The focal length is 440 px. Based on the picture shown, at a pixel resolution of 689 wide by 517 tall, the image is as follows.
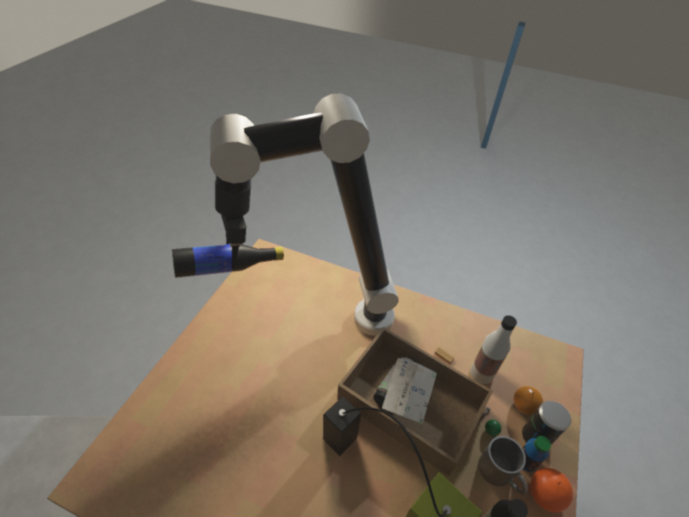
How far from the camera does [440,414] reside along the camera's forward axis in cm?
105.4

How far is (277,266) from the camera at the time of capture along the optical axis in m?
1.364

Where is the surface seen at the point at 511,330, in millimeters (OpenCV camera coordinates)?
(367, 159, 973)

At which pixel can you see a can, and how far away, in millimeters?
(547, 422), 929 millimeters

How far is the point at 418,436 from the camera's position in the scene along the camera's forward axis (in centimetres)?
94.4

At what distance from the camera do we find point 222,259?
921mm

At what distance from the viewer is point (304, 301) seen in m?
1.276

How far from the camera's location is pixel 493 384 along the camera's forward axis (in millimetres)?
1118

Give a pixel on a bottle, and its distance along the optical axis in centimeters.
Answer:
[220, 259], 91.9 centimeters

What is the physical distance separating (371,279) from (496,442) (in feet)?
1.475

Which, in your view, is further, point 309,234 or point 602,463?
point 309,234

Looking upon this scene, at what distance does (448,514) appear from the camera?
777 millimetres

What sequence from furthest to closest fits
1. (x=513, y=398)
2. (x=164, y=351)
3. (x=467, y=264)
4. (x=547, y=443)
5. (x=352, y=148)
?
1. (x=467, y=264)
2. (x=164, y=351)
3. (x=513, y=398)
4. (x=547, y=443)
5. (x=352, y=148)

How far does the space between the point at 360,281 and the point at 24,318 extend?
6.460 ft

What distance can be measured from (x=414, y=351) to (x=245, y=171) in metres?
0.618

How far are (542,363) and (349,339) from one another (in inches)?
20.22

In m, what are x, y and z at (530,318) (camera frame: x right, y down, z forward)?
(0.989, 0.318, 2.341)

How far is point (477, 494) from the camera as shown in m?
0.939

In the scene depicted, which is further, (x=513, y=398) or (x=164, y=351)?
(x=164, y=351)
